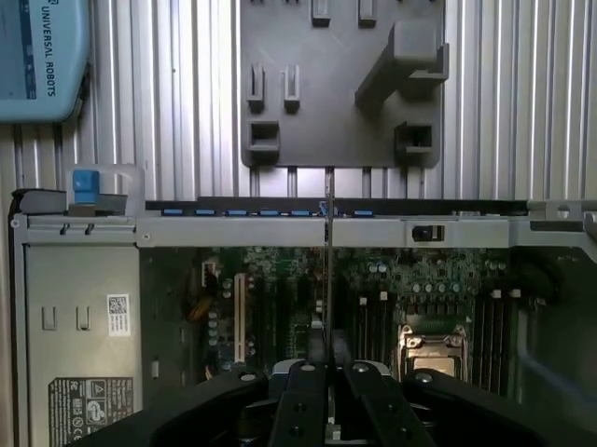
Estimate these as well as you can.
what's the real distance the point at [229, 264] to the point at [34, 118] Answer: The direct distance between the point at [229, 264] and the point at [34, 118] works out to 22.5 cm.
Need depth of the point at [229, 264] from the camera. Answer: From the lens, the point at [229, 264] is about 36.6 cm away.
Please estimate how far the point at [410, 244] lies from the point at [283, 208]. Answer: Taking depth into account, the point at [410, 244] and the point at [283, 208] are 17.2 cm apart.
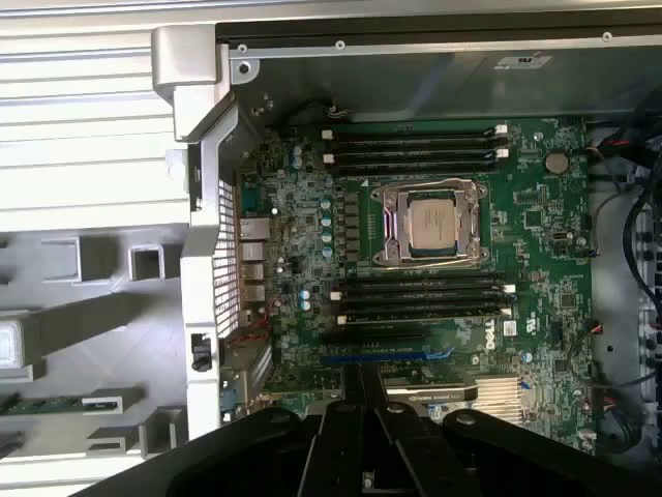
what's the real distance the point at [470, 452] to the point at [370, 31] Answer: The direct distance between the point at [470, 452] and the point at [370, 31] works out to 19.6 cm.
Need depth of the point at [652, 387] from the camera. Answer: From the lens, the point at [652, 387] is about 35.2 cm away.
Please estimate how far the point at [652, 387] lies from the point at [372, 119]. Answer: Taking depth into account, the point at [652, 387] and the point at [372, 119] are 33.8 cm apart.
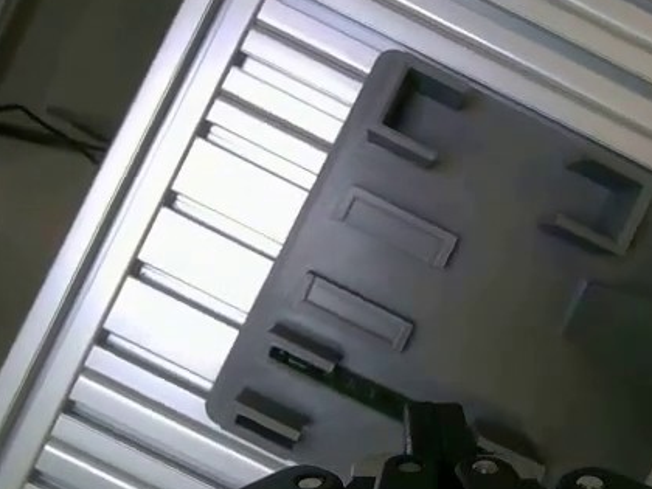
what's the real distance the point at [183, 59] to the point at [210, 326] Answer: The direct distance between the point at [183, 59] and the point at [210, 326] works out to 13.7 cm.
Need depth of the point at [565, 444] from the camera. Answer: From the lens, the point at [565, 444] is about 29.9 cm away.
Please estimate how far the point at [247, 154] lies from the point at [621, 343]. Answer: Taking depth into account, the point at [247, 154] and the point at [621, 343] are 19.9 cm apart.
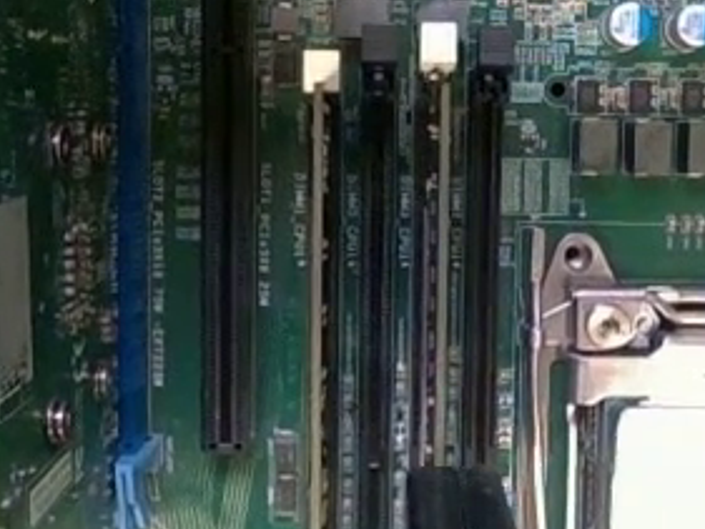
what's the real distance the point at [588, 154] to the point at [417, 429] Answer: The direct distance between the point at [588, 154] and the point at [417, 429] works out to 6.2 cm.
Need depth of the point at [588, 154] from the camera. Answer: From the lens, the point at [588, 154] is about 18.5 cm away.
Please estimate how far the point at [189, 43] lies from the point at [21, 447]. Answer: Taking depth into account, the point at [189, 43] and the point at [21, 447] are 8.4 cm apart.
